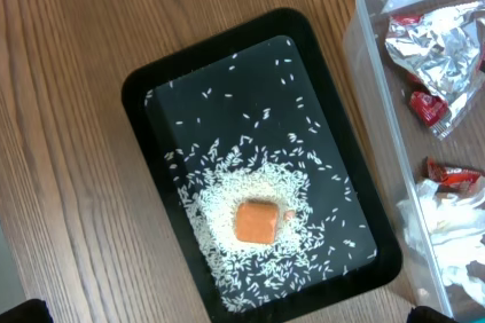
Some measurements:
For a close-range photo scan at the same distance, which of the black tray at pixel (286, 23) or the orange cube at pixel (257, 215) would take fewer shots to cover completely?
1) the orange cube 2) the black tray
1
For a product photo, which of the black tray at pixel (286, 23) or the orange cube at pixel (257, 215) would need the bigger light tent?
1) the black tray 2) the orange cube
1
